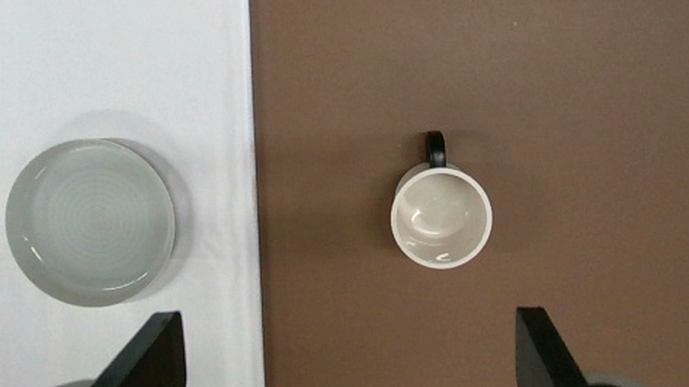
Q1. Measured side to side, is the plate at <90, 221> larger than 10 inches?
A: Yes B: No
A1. B: No

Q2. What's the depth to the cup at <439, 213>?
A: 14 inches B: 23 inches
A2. B: 23 inches

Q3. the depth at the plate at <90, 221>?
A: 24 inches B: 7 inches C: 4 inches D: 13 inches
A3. A: 24 inches

